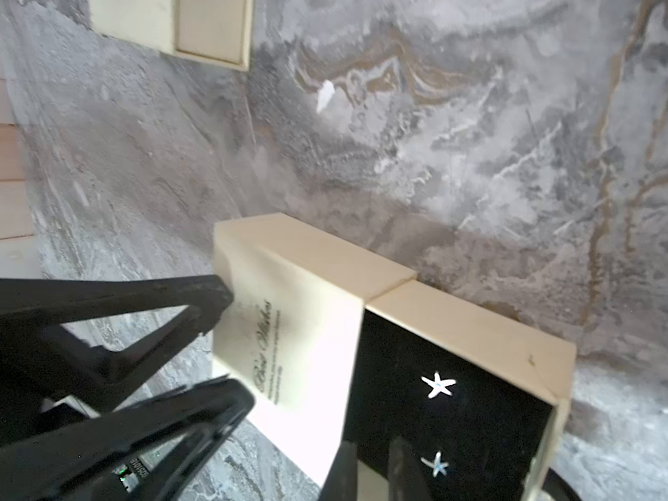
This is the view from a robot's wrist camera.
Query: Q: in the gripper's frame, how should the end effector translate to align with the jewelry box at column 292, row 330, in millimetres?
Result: left: 31, up: 7
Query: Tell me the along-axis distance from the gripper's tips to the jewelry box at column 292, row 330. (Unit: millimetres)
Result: 44
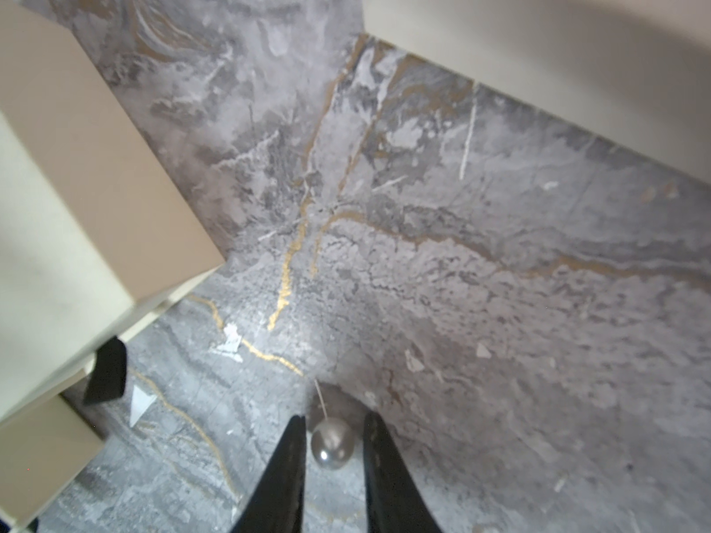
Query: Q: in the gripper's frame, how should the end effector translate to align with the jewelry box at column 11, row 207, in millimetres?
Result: left: 71, up: 69
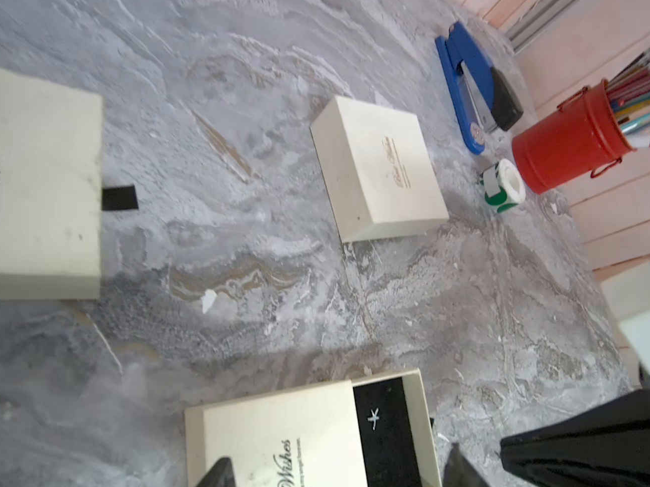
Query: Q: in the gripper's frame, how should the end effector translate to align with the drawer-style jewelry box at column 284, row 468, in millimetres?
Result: left: 24, down: 50
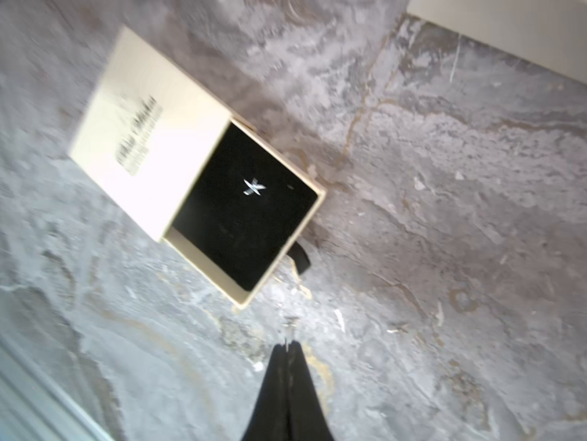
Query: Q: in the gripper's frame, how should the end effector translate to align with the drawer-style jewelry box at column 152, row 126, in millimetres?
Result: left: 74, up: 70
